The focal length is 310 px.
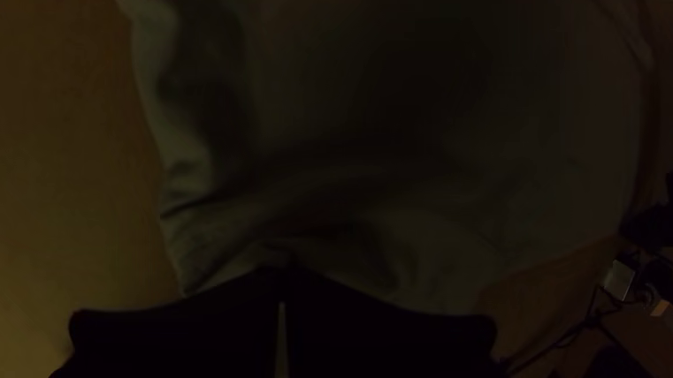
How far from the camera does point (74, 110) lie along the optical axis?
103mm

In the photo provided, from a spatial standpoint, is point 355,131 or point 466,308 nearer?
point 355,131

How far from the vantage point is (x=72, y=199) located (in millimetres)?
112

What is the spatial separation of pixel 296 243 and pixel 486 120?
127 mm

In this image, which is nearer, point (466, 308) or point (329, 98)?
point (329, 98)

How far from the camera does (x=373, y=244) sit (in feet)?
0.504

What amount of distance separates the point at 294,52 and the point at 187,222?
0.086 m

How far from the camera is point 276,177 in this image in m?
0.127

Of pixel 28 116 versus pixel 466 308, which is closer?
pixel 28 116

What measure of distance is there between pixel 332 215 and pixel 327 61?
6.9 cm

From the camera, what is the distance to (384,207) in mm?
150

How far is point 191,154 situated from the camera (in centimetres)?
11.2

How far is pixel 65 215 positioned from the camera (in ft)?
0.367

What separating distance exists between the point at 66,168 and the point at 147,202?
4.9cm

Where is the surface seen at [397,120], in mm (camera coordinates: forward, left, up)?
(141, -30, 32)

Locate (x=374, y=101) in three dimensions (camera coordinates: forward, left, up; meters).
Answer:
(0.136, -0.018, 0.040)

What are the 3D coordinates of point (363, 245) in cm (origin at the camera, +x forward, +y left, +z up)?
(15.2, -1.4, -2.8)

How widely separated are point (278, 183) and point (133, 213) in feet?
0.247

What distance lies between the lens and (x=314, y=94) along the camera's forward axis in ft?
0.413

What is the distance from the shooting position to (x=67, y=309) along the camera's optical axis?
0.122 m

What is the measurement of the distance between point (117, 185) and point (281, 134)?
84 millimetres
